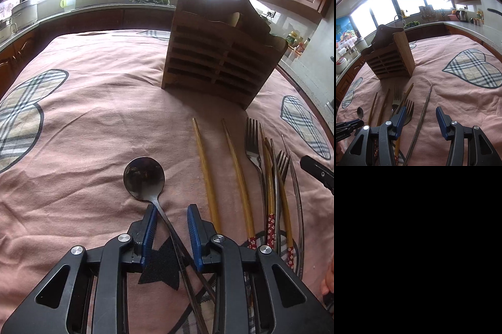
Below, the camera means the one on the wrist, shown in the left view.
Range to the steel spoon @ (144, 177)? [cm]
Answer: About 13.1 cm
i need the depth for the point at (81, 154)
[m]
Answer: About 0.132 m
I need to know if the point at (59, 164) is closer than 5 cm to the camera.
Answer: No
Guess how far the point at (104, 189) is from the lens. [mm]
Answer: About 122 mm
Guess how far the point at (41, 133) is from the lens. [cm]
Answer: About 13.2 cm
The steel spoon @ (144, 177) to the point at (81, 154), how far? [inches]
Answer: About 2.5 in
